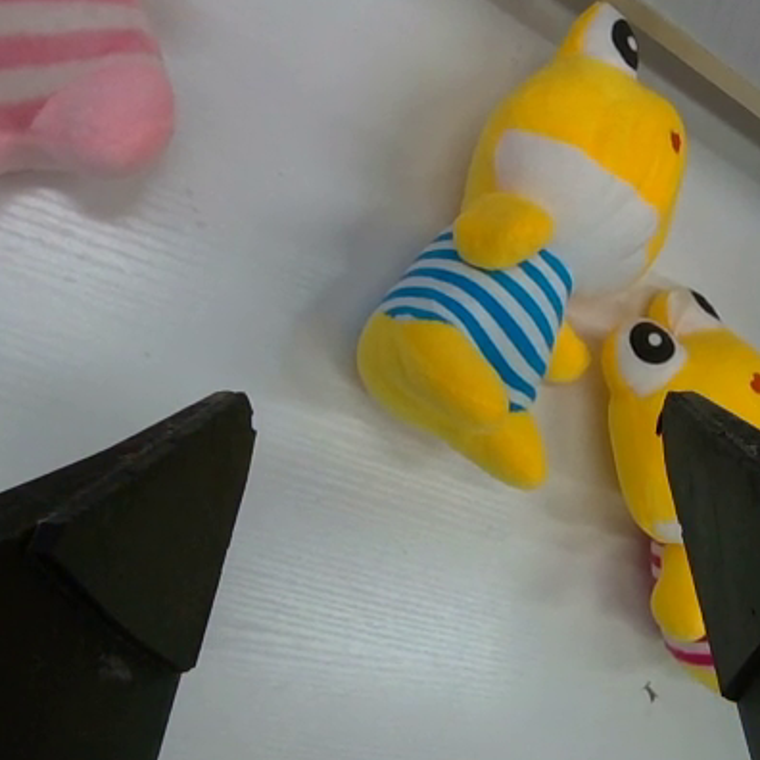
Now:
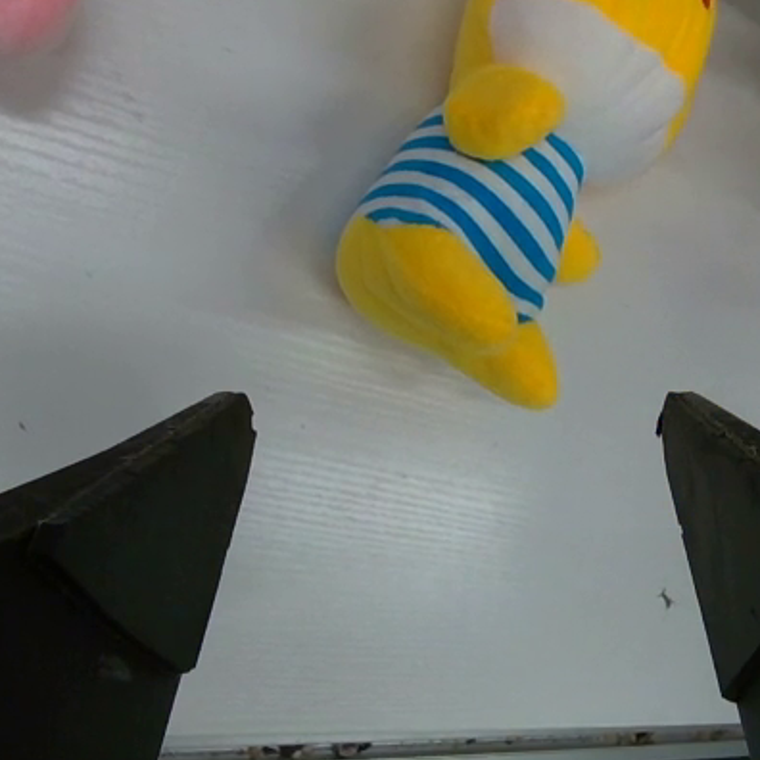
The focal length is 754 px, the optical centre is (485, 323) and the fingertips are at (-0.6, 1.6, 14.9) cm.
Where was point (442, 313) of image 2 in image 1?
[445, 394]
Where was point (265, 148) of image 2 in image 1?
[303, 255]
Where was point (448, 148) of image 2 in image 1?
[456, 259]
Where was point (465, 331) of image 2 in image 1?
[464, 410]
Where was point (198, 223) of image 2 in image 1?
[241, 315]
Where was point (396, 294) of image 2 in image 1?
[407, 379]
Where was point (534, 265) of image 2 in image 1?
[527, 360]
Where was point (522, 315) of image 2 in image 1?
[515, 404]
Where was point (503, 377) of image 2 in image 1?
[496, 457]
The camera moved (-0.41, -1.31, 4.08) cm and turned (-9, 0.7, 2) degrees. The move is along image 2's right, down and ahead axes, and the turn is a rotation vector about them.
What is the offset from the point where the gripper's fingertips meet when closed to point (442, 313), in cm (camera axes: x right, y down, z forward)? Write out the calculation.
In image 1: (445, 394)
Lens distortion: small
Without the rotation = (445, 394) rotated by (9, -0.7, -2) degrees = (436, 277)
Parallax in y = 277 − 313 = -36 px
Pixels from centre = 277 − 323 = -46 px
Depth = (focal length × move down − pixels from centre × move ahead) / parallax = (754 × (-1.31) − (-46) × 4.08) / (-36) = (-987.74 − (-187.68)) / (-36) = -800.06 / (-36) = 22.2 cm
Right of the camera = (x − centre x) × depth / focal length = (442 − 485) × 22.2 / 754 = -1.3 cm
Down from the camera = (y − centre y) × depth / focal length = (313 − 323) × 22.2 / 754 = -0.3 cm
Offset = (right, down, depth) − fingertips = (-1.3, -0.3, 22.2) − (-0.6, 1.6, 14.9) = (-0.7, -1.9, 7.3) cm
Between the fingers? no
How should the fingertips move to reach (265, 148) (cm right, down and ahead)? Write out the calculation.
In image 1: (303, 255)
Lens distortion: small
Without the rotation = (303, 255) rotated by (9, -0.7, -2) degrees = (284, 139)
Parallax in x = 284 − 265 = 19 px
Pixels from centre = 284 − 485 = -201 px
Depth = (focal length × move right − pixels from centre × move ahead) / parallax = (754 × (-0.41) − (-201) × 4.08) / 19 = (-309.14 − (-820.08)) / 19 = 510.94 / 19 = 26.9 cm
Right of the camera = (x − centre x) × depth / focal length = (265 − 485) × 26.9 / 754 = -7.8 cm
Down from the camera = (y − centre y) × depth / focal length = (148 − 323) × 26.9 / 754 = -6.2 cm
Offset = (right, down, depth) − fingertips = (-7.8, -6.2, 26.9) − (-0.6, 1.6, 14.9) = (-7.2, -7.8, 12.0) cm
Between the fingers? no
